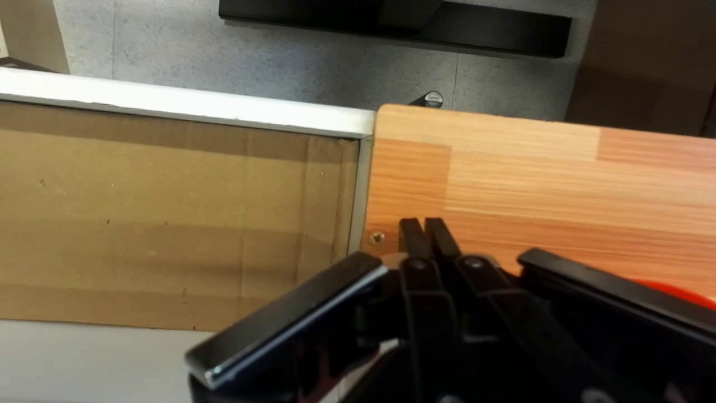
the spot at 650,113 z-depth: 525 millimetres
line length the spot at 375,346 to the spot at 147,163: 220 millimetres
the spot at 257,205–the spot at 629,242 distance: 221 millimetres
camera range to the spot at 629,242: 207 millimetres
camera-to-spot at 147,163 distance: 274 millimetres
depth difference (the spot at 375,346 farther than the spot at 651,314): 21 millimetres
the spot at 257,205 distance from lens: 284 millimetres
